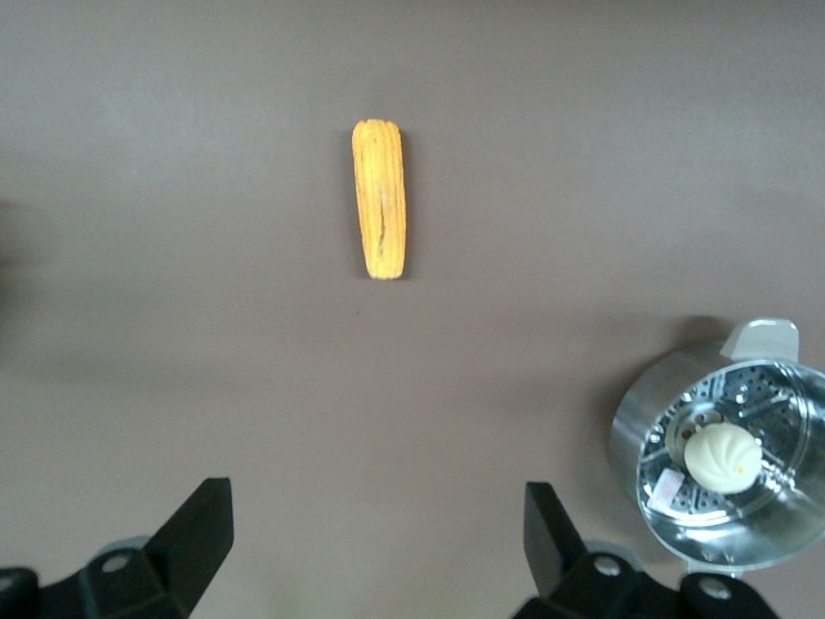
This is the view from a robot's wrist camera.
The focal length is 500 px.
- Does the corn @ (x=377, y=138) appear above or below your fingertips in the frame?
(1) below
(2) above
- 2
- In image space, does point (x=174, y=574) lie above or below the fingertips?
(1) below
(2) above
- 1
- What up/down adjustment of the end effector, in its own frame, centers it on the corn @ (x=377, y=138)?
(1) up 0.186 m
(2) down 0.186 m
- 1
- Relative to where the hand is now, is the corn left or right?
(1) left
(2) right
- 1
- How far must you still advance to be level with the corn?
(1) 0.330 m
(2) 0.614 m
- 1
